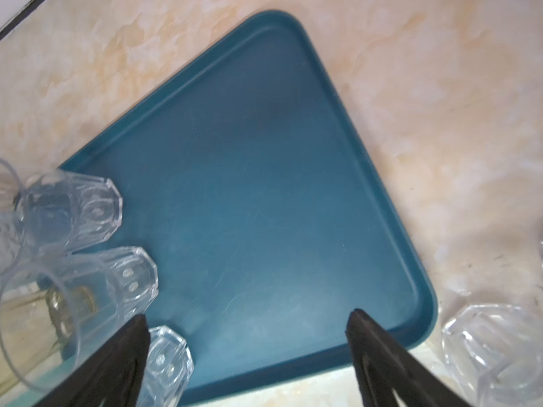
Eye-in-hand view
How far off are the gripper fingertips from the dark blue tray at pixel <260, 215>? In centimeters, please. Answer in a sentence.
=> The distance separating the dark blue tray at pixel <260, 215> from the fingertips is 11.7 cm.
